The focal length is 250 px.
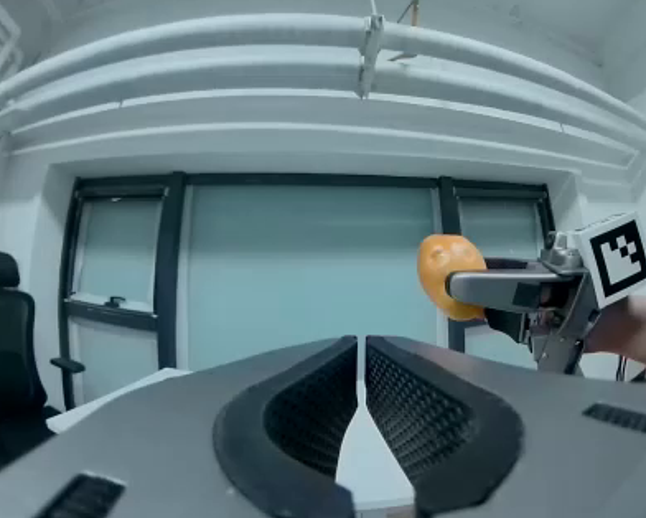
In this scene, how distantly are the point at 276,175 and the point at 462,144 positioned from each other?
3.726ft

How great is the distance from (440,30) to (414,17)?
0.994m

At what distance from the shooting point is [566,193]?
1243 mm

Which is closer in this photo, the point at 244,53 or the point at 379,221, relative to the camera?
the point at 244,53

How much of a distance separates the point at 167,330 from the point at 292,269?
32.57 inches

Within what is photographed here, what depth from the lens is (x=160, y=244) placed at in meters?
1.410

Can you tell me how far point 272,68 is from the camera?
0.857 meters

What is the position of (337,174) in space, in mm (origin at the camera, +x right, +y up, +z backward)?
(79, 517, -1455)

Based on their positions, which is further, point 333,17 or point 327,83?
point 327,83

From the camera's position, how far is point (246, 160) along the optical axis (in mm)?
1292

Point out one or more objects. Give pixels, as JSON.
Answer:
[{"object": "food", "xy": [444, 269]}]

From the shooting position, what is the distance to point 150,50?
2.292 feet

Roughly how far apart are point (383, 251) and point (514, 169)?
3.304 feet

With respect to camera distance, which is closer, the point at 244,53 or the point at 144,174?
the point at 244,53

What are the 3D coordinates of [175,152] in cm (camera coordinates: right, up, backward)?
(-80.9, 53.6, -118.3)

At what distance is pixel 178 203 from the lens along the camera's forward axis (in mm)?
1450

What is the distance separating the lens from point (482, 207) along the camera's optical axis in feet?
4.869

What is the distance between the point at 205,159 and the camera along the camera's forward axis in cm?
127.1
